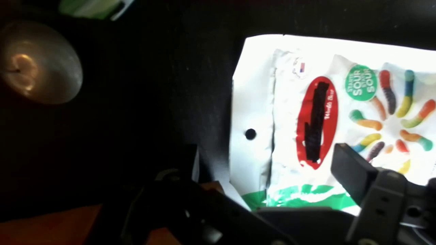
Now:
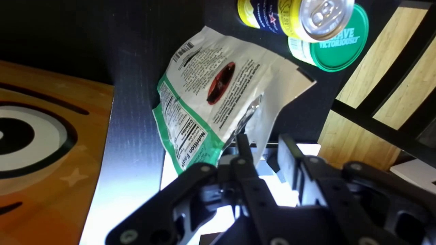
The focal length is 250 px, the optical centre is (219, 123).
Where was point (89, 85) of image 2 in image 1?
hidden
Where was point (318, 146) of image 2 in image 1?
out of view
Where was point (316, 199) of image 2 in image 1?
on the gripper
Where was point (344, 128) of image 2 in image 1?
out of view
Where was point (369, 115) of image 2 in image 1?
out of view
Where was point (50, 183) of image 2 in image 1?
out of view
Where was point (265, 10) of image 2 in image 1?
out of view
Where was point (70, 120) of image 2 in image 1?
out of view
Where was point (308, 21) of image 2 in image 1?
out of view
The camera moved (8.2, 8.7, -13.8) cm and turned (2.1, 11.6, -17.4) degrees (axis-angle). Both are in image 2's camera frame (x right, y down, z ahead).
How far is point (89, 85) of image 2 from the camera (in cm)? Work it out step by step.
In image 1: hidden, so can't triangulate
Estimated depth ≈ 29.0 cm
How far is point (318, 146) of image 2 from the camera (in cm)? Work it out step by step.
In image 1: out of view, so can't triangulate
Estimated depth ≈ 48.8 cm
